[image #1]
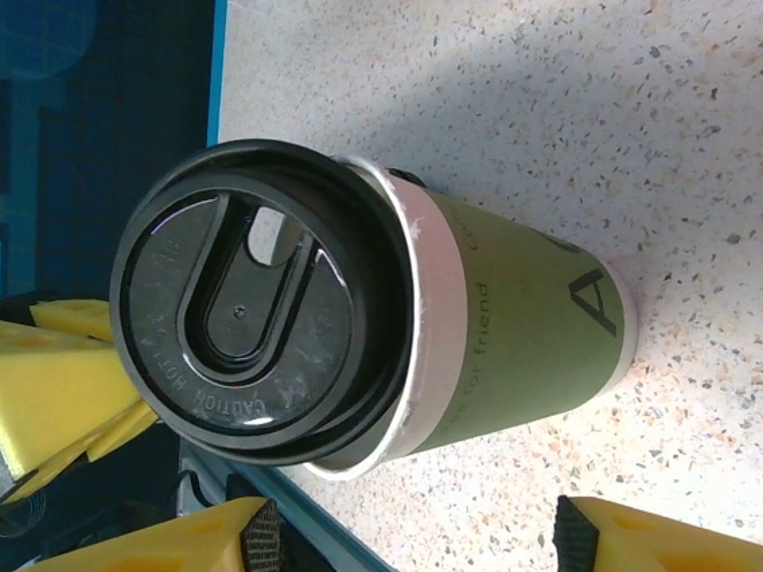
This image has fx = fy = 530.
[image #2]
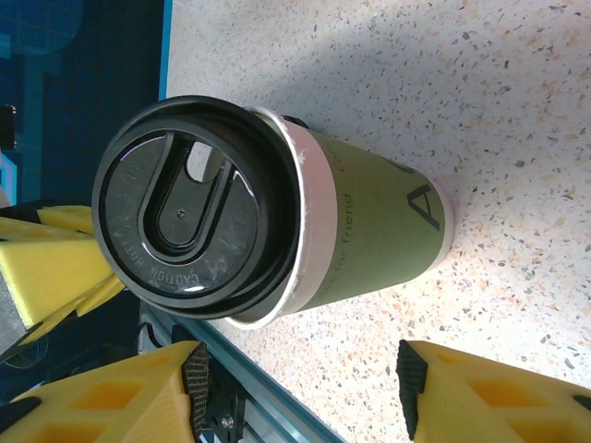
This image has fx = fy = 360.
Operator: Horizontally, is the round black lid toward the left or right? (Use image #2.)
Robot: left
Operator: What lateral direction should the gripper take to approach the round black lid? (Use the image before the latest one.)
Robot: left
